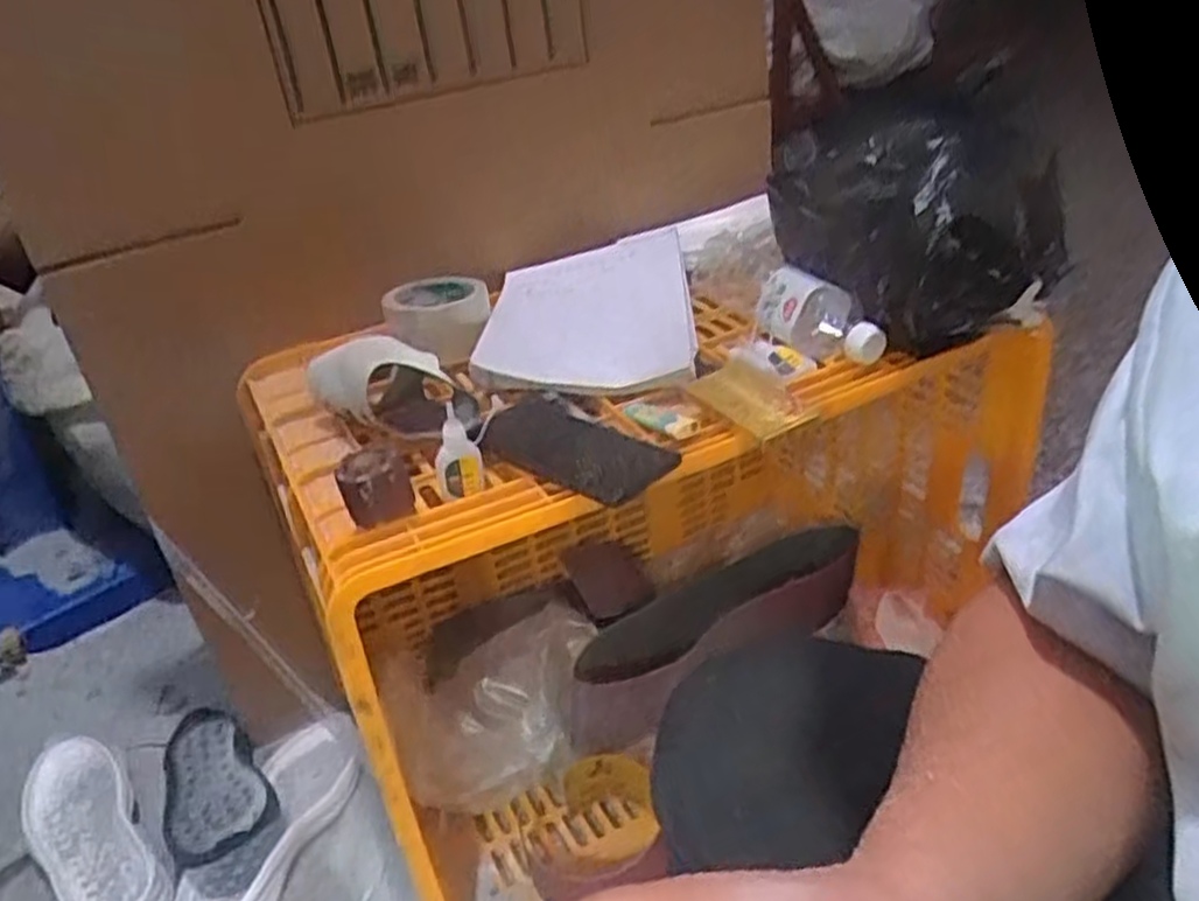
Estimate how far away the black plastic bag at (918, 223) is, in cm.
73.2
